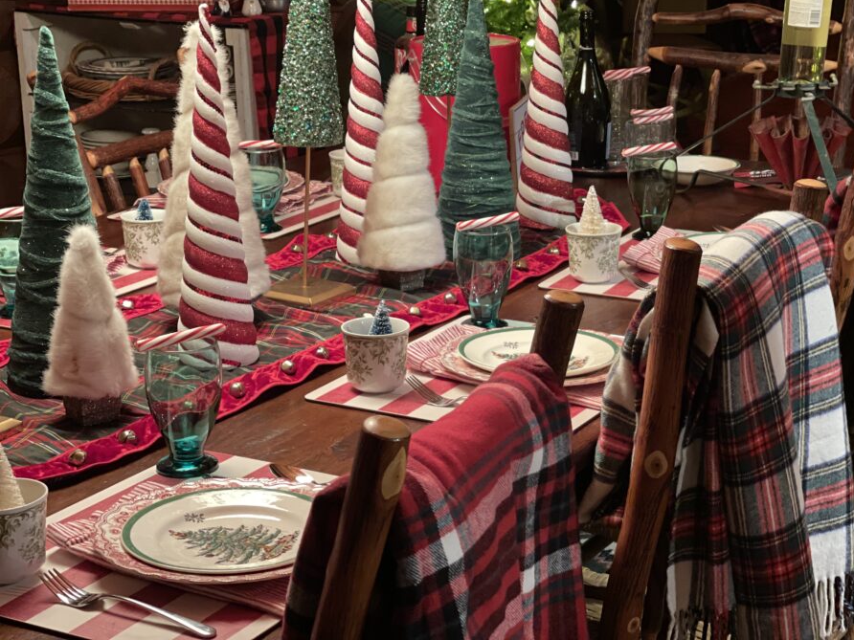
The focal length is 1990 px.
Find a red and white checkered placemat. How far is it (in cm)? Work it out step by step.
Position in the image: (412, 399)
Endpoints: (308, 393), (598, 410)
Apparent size = √((598 - 308)² + (410 - 393)²) = 290 px
True size ≈ 37.4 cm
Distance = focal length · true size / apparent size = 1990 · 37.4 / 290 = 256.6 cm
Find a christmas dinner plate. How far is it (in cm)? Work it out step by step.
Position in the image: (217, 528)
Endpoints: (98, 532), (303, 520)
Apparent size = √((303 - 98)² + (532 - 520)²) = 205 px
True size ≈ 22.8 cm
Distance = focal length · true size / apparent size = 1990 · 22.8 / 205 = 221.3 cm
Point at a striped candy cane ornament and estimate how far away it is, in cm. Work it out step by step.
Position in the image: (213, 223)
Endpoints: (202, 5), (226, 361)
Apparent size = √((226 - 202)² + (361 - 5)²) = 357 px
True size ≈ 48.1 cm
Distance = focal length · true size / apparent size = 1990 · 48.1 / 357 = 268.1 cm
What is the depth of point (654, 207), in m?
3.22
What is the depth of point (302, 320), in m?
2.87
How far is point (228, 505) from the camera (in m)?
2.24
